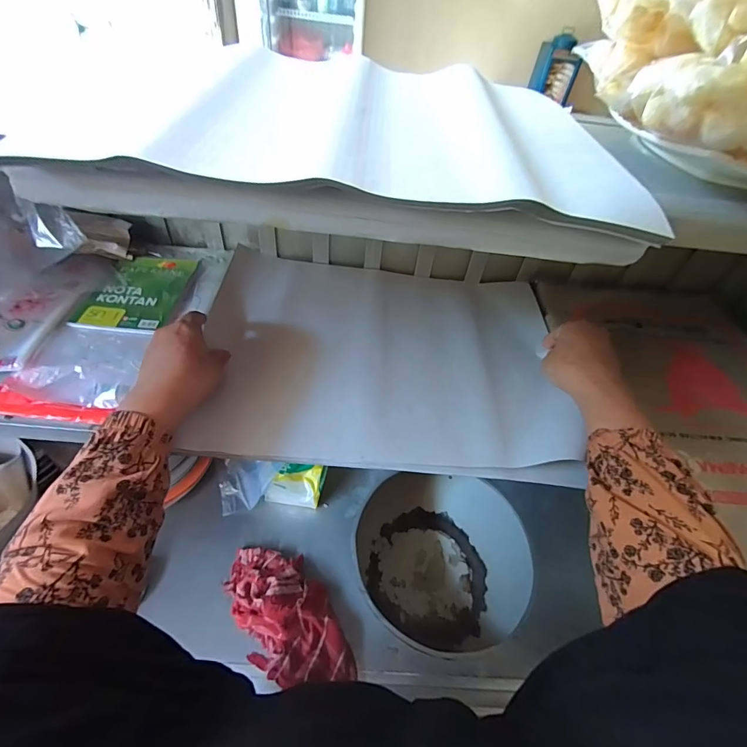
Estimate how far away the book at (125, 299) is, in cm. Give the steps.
Endpoints: (68, 322), (197, 263)
Actual span ≈ 18.8 cm
Apparent span = sqrt((197 - 68)^2 + (322 - 263)^2) = 142 px
Focal length ≈ 400 px
Distance = focal length * actual span / apparent span = 400 * 18.8 / 142 = 53.0 cm
